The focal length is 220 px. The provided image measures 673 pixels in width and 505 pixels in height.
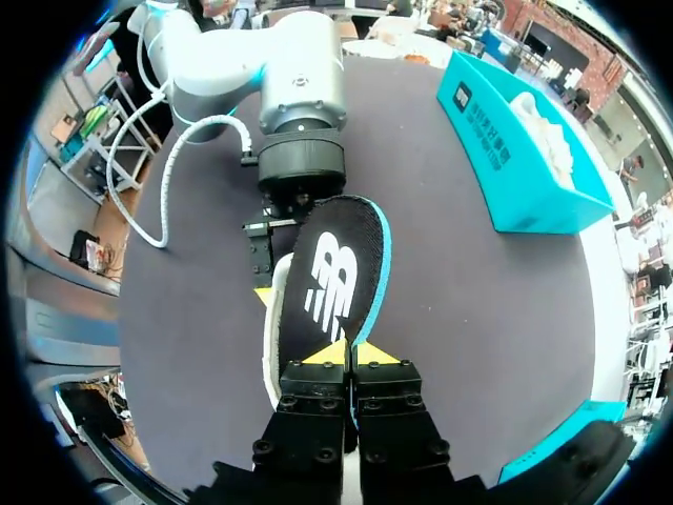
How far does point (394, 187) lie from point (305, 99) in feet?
0.587

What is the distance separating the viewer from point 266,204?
207 mm

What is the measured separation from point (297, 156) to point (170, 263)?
27.1 centimetres

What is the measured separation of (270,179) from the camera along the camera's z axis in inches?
5.20

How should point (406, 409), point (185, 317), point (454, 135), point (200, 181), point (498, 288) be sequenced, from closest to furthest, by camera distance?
point (406, 409)
point (185, 317)
point (498, 288)
point (200, 181)
point (454, 135)

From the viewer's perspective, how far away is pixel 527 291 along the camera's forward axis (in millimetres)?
266

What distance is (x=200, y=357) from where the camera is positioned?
21.4cm

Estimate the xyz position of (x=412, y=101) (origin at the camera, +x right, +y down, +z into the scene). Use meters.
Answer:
(0.131, -0.339, 0.378)

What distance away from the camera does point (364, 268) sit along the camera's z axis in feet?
0.383

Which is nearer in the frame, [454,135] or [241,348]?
[241,348]

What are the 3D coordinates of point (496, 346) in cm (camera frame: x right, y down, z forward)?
(20.0, 12.1, 24.0)

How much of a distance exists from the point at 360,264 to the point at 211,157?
14.29 inches

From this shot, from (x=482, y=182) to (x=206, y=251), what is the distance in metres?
0.435

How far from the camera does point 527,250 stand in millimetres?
288

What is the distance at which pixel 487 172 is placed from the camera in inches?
11.37

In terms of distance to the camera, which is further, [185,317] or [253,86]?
[185,317]

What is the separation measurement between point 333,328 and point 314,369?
37mm

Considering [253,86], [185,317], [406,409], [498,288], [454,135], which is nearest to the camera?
[406,409]

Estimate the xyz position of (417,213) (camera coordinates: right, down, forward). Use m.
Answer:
(0.090, -0.062, 0.290)

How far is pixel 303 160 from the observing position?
0.423ft

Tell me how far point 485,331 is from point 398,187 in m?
0.235

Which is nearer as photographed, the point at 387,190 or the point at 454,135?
the point at 387,190

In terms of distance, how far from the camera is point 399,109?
1.188ft
